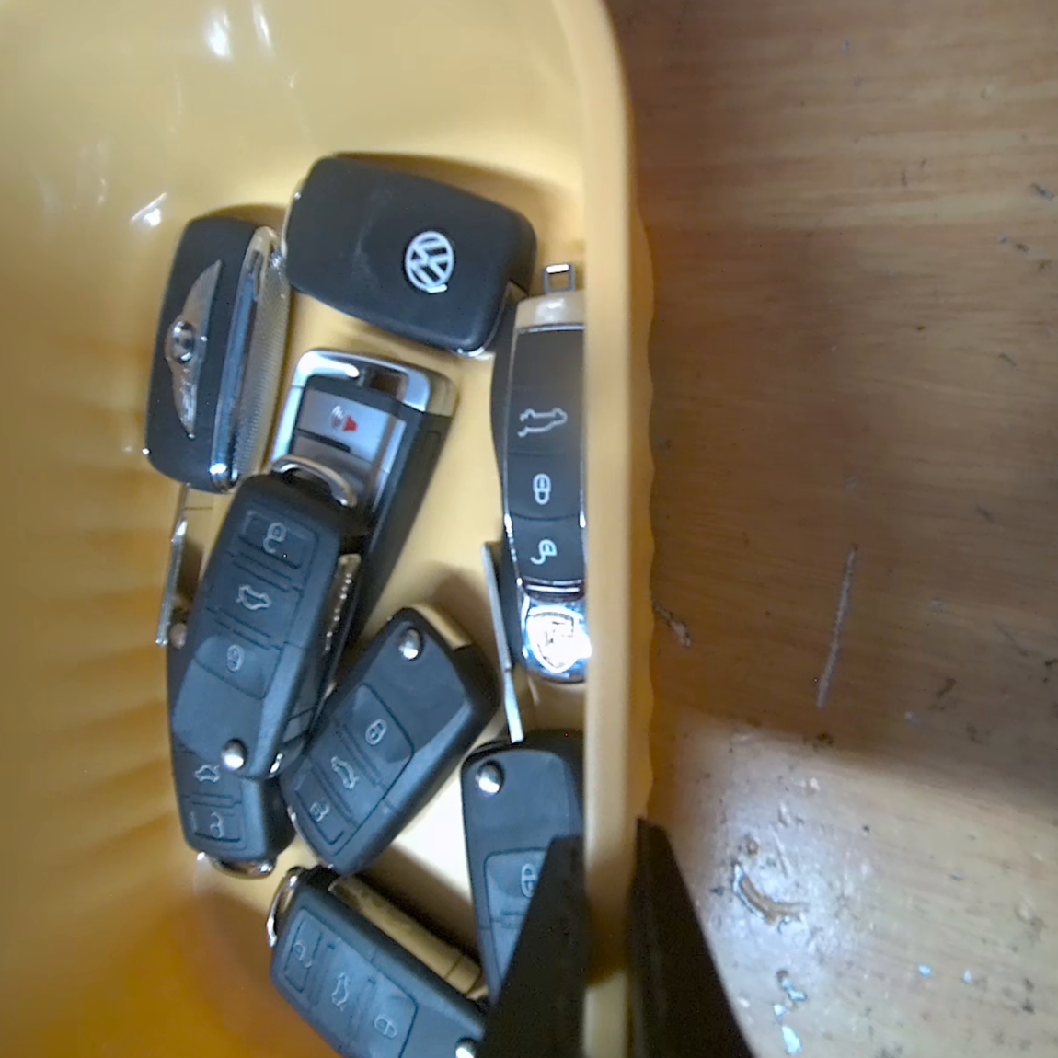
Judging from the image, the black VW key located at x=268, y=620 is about seven centimetres long.
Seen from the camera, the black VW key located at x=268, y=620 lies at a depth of fourteen centimetres.
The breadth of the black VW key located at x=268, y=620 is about four centimetres.
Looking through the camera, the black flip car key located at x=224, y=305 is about fifteen centimetres away.
